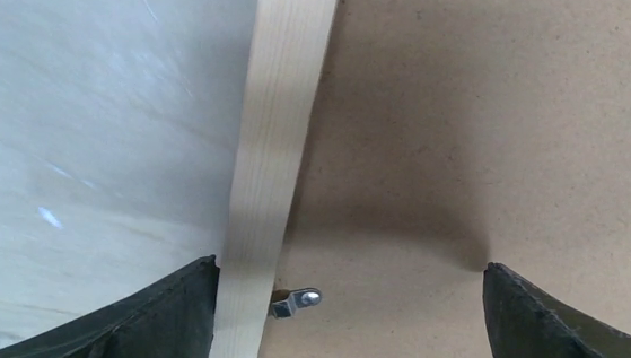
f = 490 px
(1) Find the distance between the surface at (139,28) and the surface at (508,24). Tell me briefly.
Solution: Looks like 0.094 m.
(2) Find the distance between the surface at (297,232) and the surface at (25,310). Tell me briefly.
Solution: Looks like 0.111 m.
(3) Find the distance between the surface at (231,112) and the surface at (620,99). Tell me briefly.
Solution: Looks like 0.111 m.
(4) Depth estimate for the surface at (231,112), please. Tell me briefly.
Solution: 0.142 m from the camera.
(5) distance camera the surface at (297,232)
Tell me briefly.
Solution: Approximately 0.148 m.
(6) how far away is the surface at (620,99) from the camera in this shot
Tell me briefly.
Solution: Roughly 0.127 m.
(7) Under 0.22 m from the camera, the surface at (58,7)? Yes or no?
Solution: Yes
